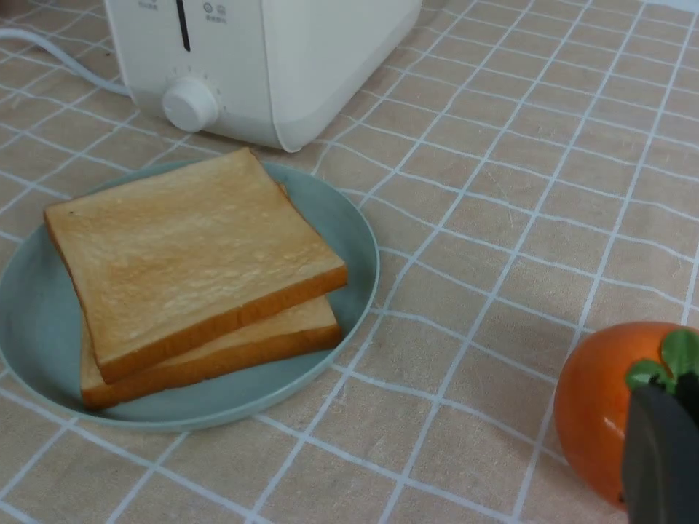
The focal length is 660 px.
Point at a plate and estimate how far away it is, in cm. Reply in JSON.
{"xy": [36, 306], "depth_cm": 33.5}
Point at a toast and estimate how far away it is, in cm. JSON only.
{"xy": [191, 252], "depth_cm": 32.5}
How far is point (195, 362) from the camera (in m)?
0.303
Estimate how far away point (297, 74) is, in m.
0.384
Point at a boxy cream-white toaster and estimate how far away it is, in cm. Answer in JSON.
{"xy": [243, 68], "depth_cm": 37.9}
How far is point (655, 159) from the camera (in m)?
0.455
